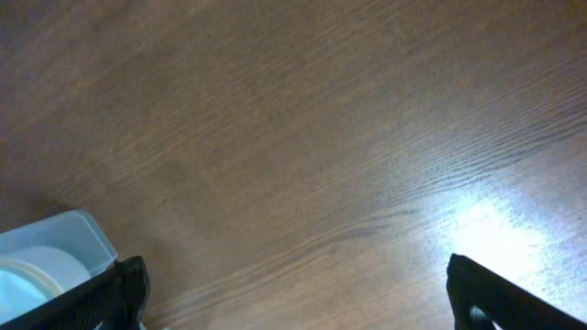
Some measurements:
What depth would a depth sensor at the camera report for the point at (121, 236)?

About 0.327m from the camera.

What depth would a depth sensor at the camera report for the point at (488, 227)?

About 0.300m from the camera.

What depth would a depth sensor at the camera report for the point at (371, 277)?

About 0.319m from the camera.

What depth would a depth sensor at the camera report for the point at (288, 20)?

About 0.273m from the camera.

